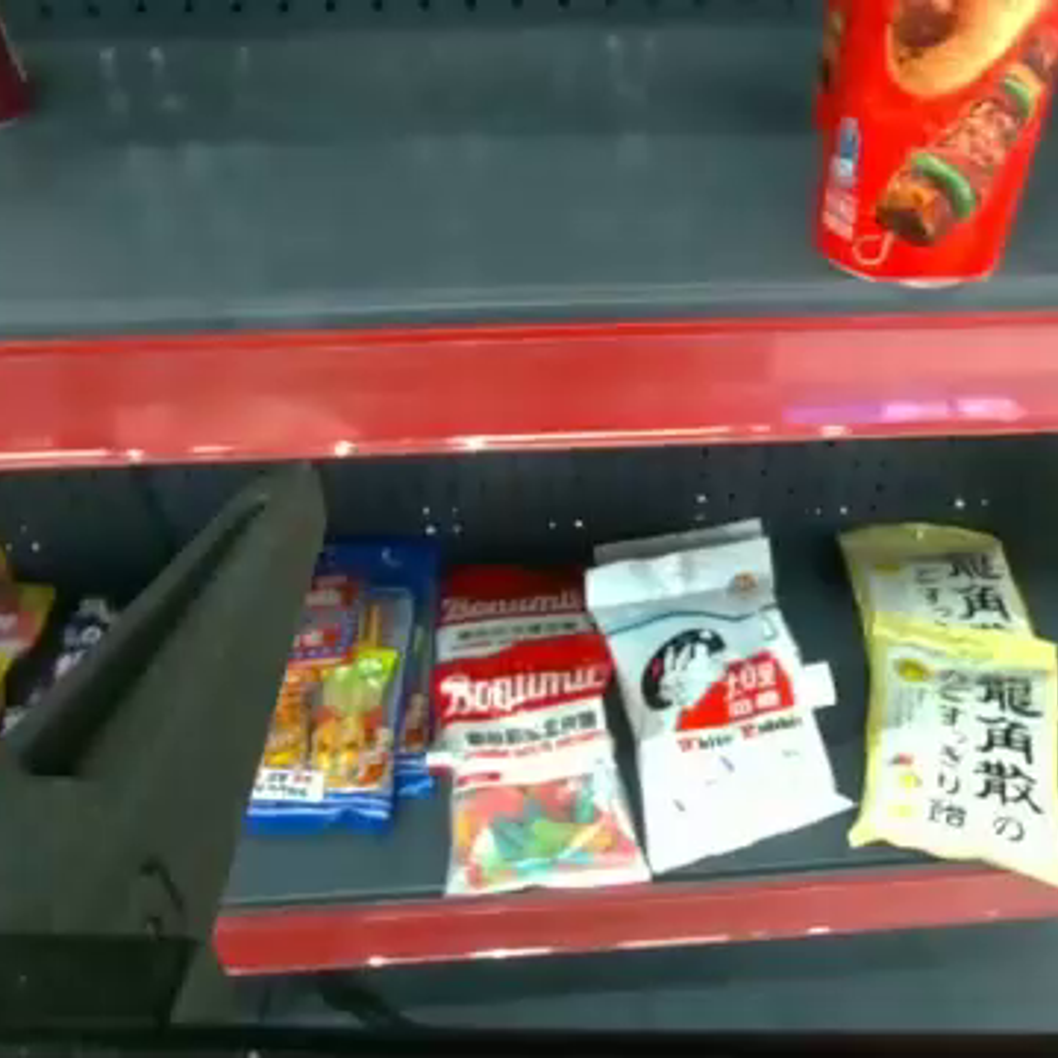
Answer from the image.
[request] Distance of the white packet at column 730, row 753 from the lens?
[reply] 63.7 centimeters
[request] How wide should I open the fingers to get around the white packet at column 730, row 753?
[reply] 12.2 centimeters
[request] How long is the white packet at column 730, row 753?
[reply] 20.6 centimeters
